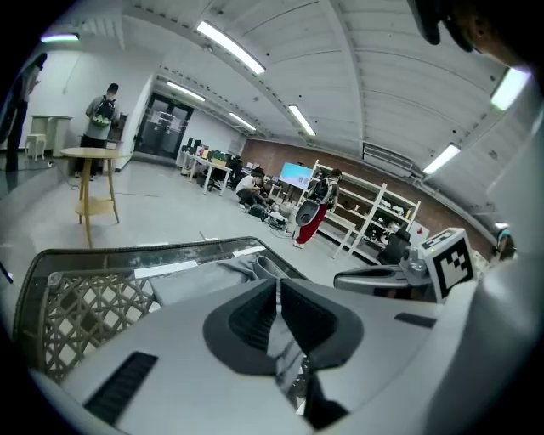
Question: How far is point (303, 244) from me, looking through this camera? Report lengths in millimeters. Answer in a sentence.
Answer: The z-distance from the camera to point (303, 244) is 2326 millimeters.

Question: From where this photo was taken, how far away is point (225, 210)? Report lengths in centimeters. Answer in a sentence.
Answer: In this image, the depth of point (225, 210) is roughly 248.1 centimeters.

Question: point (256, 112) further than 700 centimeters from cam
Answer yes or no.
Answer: No.

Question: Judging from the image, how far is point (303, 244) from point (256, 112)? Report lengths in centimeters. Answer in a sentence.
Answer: The distance separating point (303, 244) and point (256, 112) is roughly 448.8 centimeters.

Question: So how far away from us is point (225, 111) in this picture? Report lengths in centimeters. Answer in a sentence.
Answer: In this image, the depth of point (225, 111) is roughly 384.8 centimeters.

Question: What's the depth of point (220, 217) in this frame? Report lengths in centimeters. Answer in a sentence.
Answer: From the viewpoint of this photo, point (220, 217) is 209.6 centimeters away.

